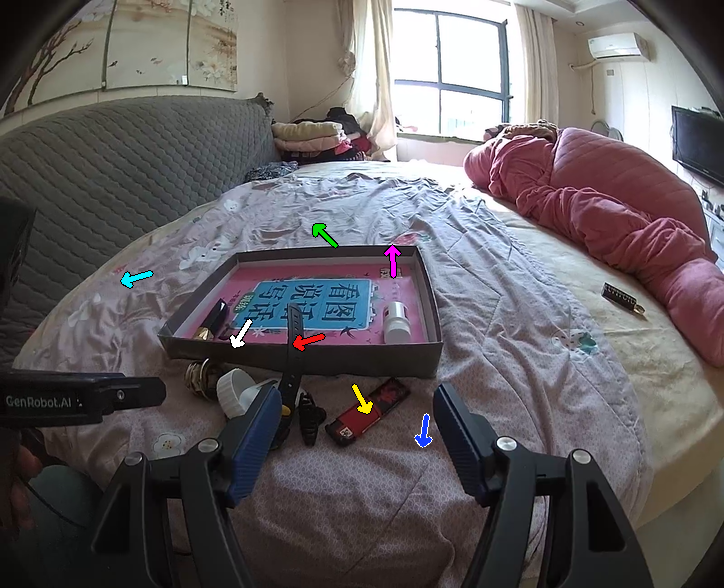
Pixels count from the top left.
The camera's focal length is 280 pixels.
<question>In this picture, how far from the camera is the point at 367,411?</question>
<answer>22.2 centimetres</answer>
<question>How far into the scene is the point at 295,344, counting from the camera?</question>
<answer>22.4 centimetres</answer>
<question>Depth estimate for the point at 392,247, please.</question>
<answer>41.7 centimetres</answer>
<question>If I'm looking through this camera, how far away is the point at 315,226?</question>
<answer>60.5 centimetres</answer>
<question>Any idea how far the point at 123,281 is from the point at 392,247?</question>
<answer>54.8 centimetres</answer>
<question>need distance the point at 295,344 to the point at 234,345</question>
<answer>6.8 centimetres</answer>
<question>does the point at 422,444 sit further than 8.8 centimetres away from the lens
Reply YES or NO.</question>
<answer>YES</answer>
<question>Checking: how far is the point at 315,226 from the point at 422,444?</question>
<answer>53.3 centimetres</answer>
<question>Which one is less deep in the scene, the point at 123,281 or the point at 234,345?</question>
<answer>The point at 234,345</answer>
